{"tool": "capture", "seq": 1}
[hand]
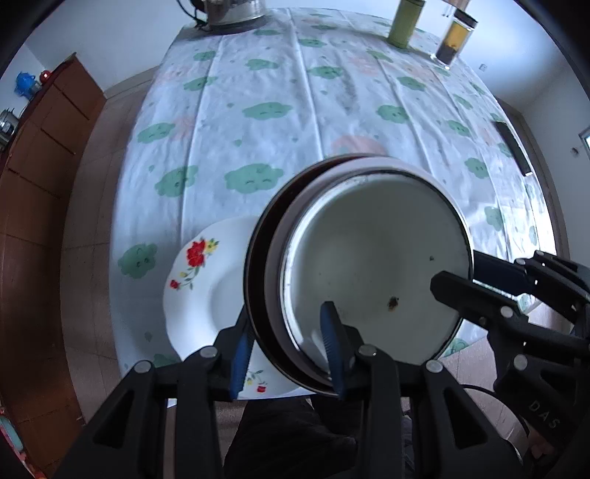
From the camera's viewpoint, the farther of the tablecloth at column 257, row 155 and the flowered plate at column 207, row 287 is the tablecloth.
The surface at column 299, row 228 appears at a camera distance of 0.090 m.
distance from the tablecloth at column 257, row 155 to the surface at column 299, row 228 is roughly 0.223 m
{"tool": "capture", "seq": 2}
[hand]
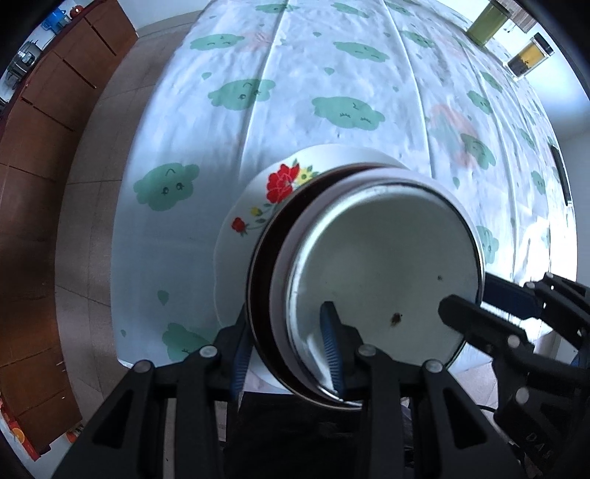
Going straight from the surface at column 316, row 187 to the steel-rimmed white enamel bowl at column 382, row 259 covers 0.068 m.
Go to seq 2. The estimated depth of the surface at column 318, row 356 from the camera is 0.102 m.
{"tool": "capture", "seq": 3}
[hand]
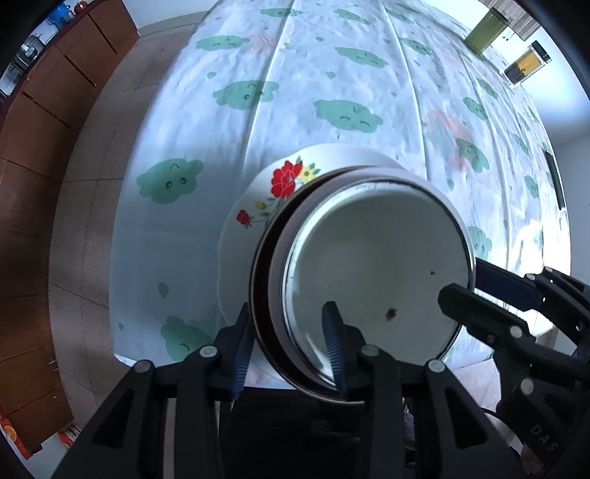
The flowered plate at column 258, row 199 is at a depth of 0.139 m.
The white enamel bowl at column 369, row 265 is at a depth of 0.138 m.
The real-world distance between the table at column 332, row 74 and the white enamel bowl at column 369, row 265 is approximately 0.218 m.
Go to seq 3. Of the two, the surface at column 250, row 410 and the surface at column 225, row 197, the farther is the surface at column 250, row 410.
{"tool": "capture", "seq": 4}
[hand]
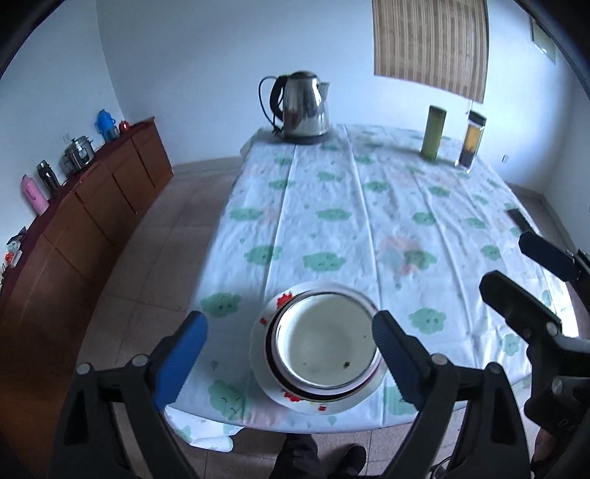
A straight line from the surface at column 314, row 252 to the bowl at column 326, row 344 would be 0.180 m long.
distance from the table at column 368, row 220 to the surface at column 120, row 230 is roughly 1.982 m
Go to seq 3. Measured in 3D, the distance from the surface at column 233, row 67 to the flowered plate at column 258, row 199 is 0.189 m.
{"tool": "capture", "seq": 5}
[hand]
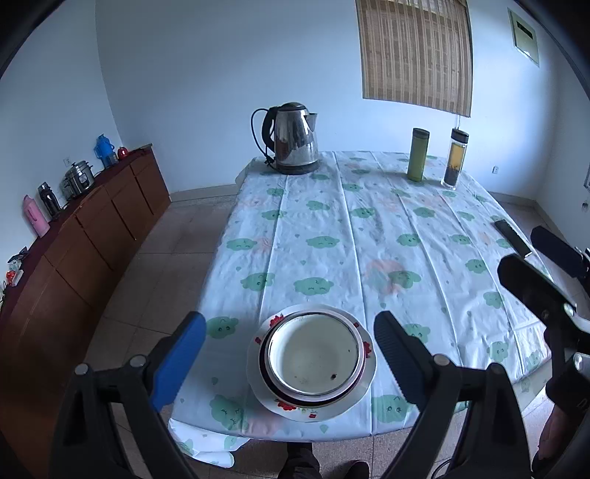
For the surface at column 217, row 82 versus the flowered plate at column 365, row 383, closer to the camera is the flowered plate at column 365, row 383.
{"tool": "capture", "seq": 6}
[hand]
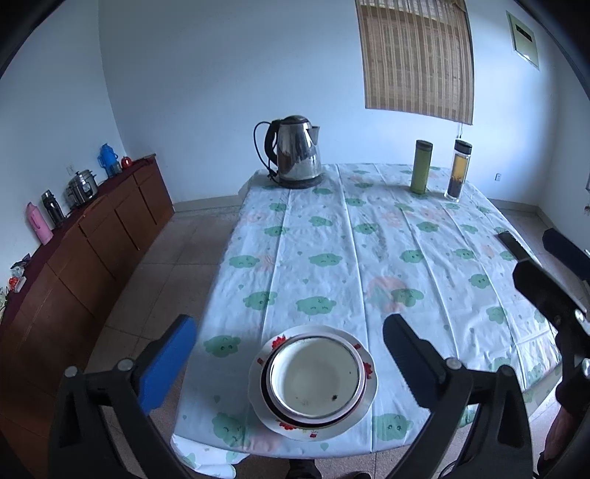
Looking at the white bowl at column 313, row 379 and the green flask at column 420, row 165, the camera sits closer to the white bowl.
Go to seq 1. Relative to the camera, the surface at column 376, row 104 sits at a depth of 0.297 m.
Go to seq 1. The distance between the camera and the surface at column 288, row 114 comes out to 0.288 m.
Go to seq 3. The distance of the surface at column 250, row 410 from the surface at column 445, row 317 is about 0.362 m.
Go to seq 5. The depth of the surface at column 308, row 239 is 0.508 m.
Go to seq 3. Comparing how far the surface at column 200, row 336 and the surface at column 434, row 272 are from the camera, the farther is the surface at column 200, row 336.
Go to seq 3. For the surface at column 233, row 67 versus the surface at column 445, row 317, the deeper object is the surface at column 233, row 67.
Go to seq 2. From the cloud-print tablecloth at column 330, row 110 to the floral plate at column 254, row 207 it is 0.133 m.
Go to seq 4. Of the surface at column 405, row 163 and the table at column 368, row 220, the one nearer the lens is the table at column 368, row 220.
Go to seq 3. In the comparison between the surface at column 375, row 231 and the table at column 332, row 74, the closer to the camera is the surface at column 375, row 231.
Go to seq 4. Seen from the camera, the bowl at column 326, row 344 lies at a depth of 0.254 m.
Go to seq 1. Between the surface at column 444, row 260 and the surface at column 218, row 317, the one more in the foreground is the surface at column 444, row 260.
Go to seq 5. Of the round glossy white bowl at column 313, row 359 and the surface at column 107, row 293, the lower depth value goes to the round glossy white bowl at column 313, row 359.
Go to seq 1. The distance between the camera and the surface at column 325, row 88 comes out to 0.302 m.
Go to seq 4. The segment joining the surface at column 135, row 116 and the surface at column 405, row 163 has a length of 2.605 m.
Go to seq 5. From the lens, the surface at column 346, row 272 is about 0.430 m away.
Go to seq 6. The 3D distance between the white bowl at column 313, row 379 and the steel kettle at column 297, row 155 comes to 0.661 m.
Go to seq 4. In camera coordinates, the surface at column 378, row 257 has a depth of 0.377 m.
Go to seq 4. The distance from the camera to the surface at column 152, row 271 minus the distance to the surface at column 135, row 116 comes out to -0.248 m.
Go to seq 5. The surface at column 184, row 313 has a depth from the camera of 1.334 m.
